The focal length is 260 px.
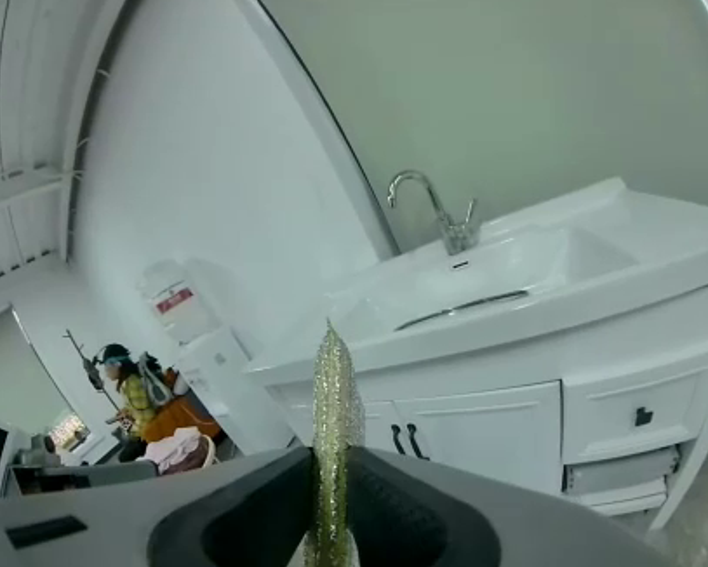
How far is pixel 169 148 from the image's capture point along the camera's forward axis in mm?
1106

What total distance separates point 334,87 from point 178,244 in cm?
115.3

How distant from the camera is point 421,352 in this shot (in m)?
0.390

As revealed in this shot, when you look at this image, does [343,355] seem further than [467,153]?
No

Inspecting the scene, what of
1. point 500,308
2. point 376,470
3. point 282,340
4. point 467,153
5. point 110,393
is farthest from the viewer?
point 110,393

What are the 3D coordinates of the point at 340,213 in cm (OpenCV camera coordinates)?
(-4.6, -24.2, 89.6)

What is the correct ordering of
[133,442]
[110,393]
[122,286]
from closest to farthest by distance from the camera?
[133,442] → [122,286] → [110,393]

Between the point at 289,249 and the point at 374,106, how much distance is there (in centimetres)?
61.7

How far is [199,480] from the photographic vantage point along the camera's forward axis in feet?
0.189

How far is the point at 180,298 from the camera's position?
4.024 feet

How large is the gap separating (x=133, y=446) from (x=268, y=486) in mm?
2103

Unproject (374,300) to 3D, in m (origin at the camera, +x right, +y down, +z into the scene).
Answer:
(0.065, 0.051, 0.814)

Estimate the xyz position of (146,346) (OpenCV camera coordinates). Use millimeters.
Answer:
(-2044, 578, 2092)

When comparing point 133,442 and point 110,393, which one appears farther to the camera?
point 110,393

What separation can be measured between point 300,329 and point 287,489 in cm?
68.1

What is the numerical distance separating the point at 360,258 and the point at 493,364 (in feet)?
2.046

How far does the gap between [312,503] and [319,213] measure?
91.5 centimetres

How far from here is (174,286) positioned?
122.6 centimetres

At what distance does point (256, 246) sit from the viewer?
110.0 cm

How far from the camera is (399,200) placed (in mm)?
948

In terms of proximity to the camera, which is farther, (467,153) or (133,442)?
(133,442)

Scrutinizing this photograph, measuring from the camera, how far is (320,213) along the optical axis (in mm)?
924

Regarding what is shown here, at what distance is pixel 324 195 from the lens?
2.939ft
